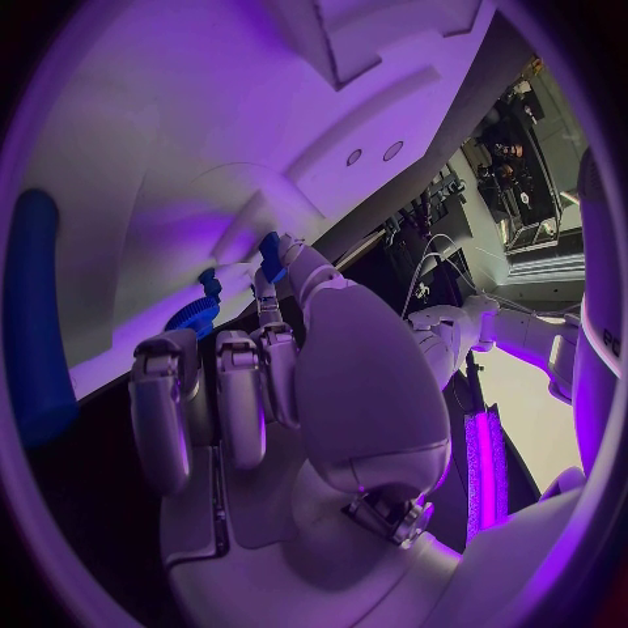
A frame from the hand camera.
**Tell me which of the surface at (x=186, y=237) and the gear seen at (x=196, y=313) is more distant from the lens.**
The gear seen at (x=196, y=313)

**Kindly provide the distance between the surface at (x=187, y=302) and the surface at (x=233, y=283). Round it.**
6 centimetres

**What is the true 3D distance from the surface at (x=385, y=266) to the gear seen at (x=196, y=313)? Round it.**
240 centimetres

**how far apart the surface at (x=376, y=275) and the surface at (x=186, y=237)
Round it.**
244 centimetres

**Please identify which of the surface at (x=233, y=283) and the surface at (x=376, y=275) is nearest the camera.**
The surface at (x=233, y=283)

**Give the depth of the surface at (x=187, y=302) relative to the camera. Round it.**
14 centimetres

